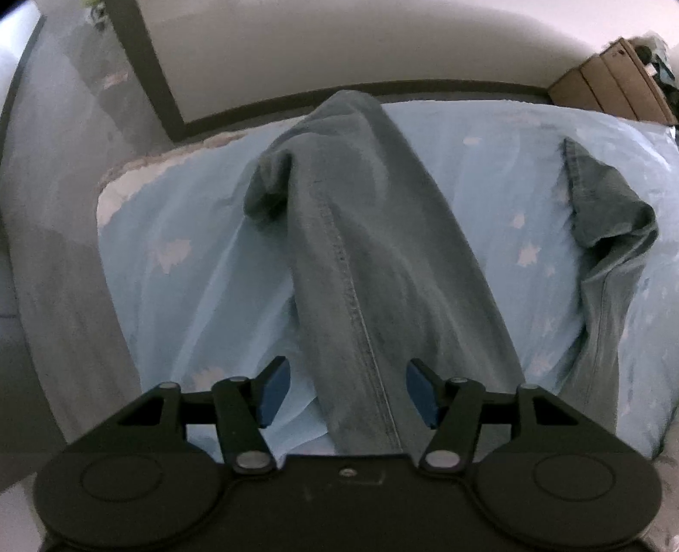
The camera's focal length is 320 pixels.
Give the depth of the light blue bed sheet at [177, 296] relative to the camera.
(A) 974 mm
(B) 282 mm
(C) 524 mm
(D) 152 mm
B
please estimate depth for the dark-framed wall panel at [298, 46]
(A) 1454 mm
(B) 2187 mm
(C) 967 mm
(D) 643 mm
D
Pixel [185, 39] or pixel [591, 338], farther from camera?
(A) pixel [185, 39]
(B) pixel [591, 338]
A
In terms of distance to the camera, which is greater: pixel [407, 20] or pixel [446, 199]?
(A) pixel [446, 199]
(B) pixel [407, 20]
B
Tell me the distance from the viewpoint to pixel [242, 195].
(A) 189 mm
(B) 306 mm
B
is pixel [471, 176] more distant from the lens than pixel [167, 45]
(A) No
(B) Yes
A
